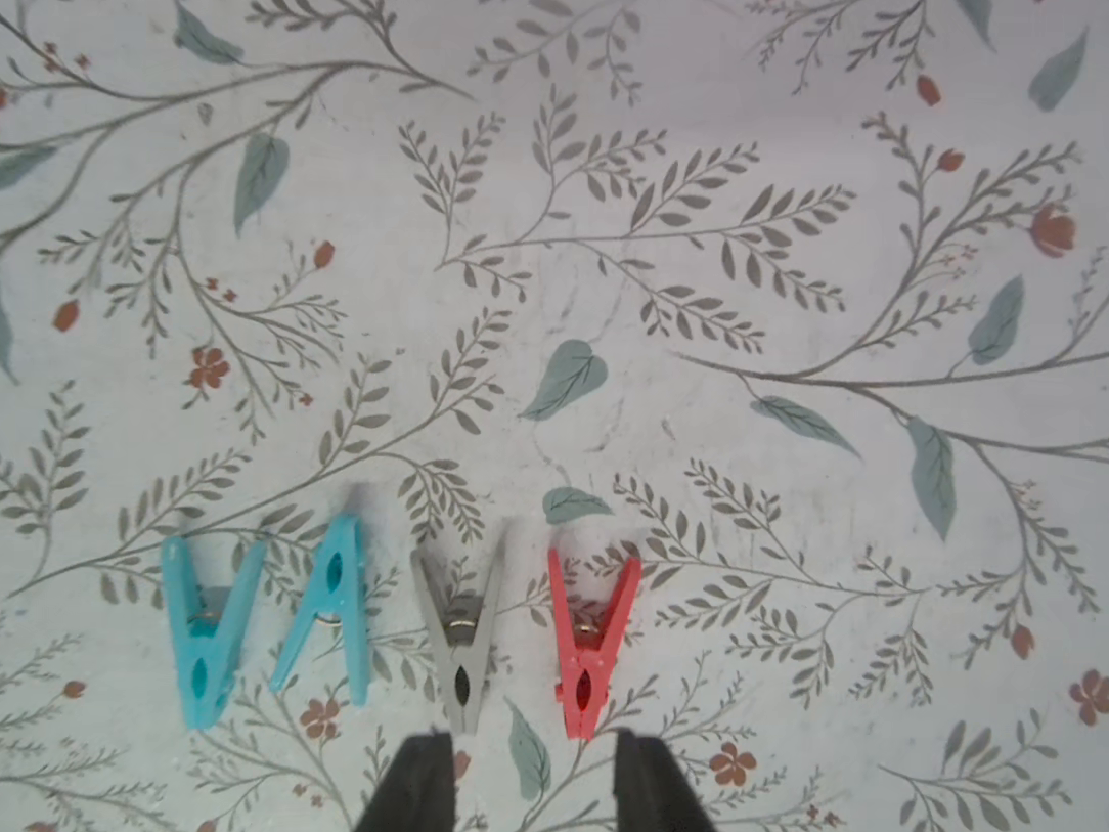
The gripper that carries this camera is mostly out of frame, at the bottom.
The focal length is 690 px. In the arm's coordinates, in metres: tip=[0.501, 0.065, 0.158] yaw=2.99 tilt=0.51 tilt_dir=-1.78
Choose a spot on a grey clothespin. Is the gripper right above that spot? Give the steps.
Grey clothespin: pixel (460, 616)
Spot straight below the gripper: (520, 568)
Error right in the picture ~ -0.020 m
Error up in the picture ~ -0.015 m
Picture right, in the arm's axes = (cos(yaw), sin(yaw)) = (cos(2.99), sin(2.99)) = (-0.989, 0.151)
Picture up, in the arm's axes = (-sin(yaw), cos(yaw)) = (-0.151, -0.989)
Move = error right * picture right + error up * picture up = -0.020 * (-0.989, 0.151) + (-0.015) * (-0.151, -0.989) = (0.022, 0.012) m
Goal = tip + move = (0.501, 0.065) + (0.022, 0.012) = (0.523, 0.077) m
Distance to move = sqrt(0.022**2 + 0.012**2) = 0.025 m
Lined up (within 0.02 m)? 0.025 >= 0.02, so no
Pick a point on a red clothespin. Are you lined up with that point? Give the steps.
Red clothespin: pixel (583, 659)
Spot straight below the gripper: (520, 568)
Error right in the picture ~ 0.021 m
Error up in the picture ~ -0.025 m
Picture right, in the arm's axes = (cos(yaw), sin(yaw)) = (cos(2.99), sin(2.99)) = (-0.989, 0.151)
Picture up, in the arm's axes = (-sin(yaw), cos(yaw)) = (-0.151, -0.989)
Move = error right * picture right + error up * picture up = 0.021 * (-0.989, 0.151) + (-0.025) * (-0.151, -0.989) = (-0.017, 0.028) m
Goal = tip + move = (0.501, 0.065) + (-0.017, 0.028) = (0.484, 0.093) m
Distance to move = sqrt((-0.017)**2 + 0.028**2) = 0.033 m
Lined up (within 0.02 m)? 0.033 >= 0.02, so no
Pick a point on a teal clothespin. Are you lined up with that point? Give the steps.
Teal clothespin: pixel (330, 595)
Spot straight below the gripper: (520, 568)
Error right in the picture ~ -0.061 m
Error up in the picture ~ -0.005 m
Picture right, in the arm's axes = (cos(yaw), sin(yaw)) = (cos(2.99), sin(2.99)) = (-0.989, 0.151)
Picture up, in the arm's axes = (-sin(yaw), cos(yaw)) = (-0.151, -0.989)
Move = error right * picture right + error up * picture up = -0.061 * (-0.989, 0.151) + (-0.005) * (-0.151, -0.989) = (0.061, -0.004) m
Goal = tip + move = (0.501, 0.065) + (0.061, -0.004) = (0.562, 0.061) m
Distance to move = sqrt(0.061**2 + (-0.004)**2) = 0.061 m
Lined up (within 0.02 m)? 0.061 >= 0.02, so no
